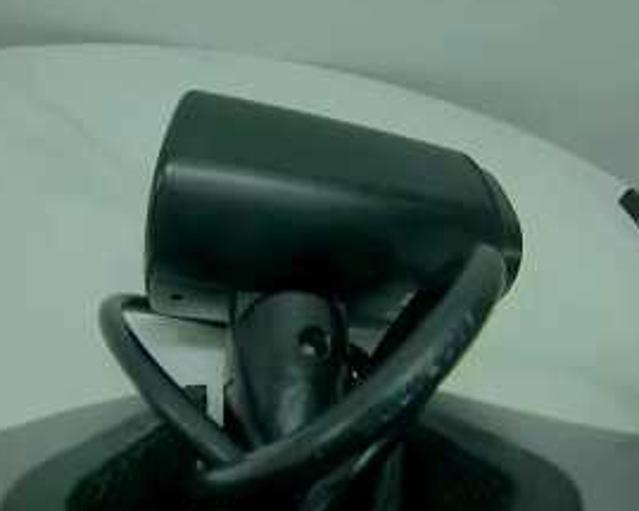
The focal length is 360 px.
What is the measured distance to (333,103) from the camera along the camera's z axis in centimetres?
32.8

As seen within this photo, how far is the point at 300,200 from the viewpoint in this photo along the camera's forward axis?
0.341 feet

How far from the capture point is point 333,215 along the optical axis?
106 mm

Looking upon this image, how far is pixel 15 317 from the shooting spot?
0.435 feet

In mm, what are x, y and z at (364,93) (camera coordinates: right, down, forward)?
(51, -173, 360)

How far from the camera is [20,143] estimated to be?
19.8cm

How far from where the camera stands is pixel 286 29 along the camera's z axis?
33.7 centimetres

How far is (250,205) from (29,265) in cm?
13.6

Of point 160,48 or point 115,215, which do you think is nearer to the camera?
point 115,215

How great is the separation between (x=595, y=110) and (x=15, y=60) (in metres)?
0.767

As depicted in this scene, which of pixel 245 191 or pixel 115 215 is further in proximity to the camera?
pixel 115 215

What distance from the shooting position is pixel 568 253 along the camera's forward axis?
0.268 m

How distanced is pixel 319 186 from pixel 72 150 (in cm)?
20.3

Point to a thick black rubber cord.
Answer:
(440, 348)

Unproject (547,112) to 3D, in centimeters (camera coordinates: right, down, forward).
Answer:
(33.8, -20.0, 45.7)

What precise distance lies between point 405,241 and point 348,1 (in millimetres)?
334

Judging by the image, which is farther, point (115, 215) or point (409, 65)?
point (409, 65)

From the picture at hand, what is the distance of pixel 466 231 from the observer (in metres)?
0.113
